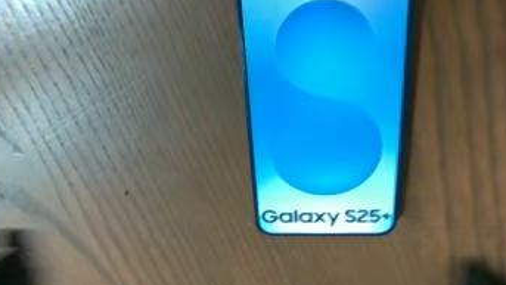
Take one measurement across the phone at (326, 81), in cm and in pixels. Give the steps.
True size ≈ 7.6 cm
Opposite edges: (245, 81), (409, 81)
Apparent size = 409 − 245 = 164 px
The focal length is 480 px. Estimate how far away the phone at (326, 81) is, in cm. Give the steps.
Depth = focal length × true size / apparent size = 480 × 7.6 / 164 = 22.2 cm
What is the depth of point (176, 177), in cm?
26.5
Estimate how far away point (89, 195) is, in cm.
27.5
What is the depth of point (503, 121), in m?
0.234
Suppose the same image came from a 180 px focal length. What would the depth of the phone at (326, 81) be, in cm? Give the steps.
Depth = focal length × true size / apparent size = 180 × 7.6 / 164 = 8.3 cm
